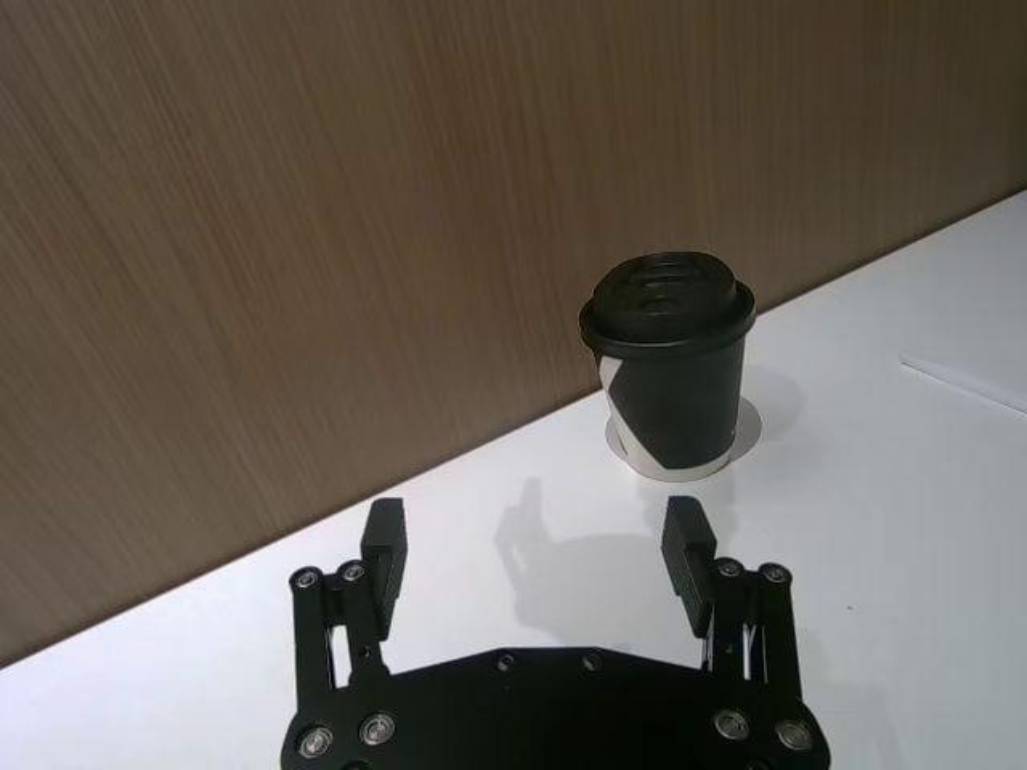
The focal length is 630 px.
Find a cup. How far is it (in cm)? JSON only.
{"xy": [668, 316], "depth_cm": 29.6}
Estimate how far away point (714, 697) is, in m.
0.116
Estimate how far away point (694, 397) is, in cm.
31.4
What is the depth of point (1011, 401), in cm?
35.6
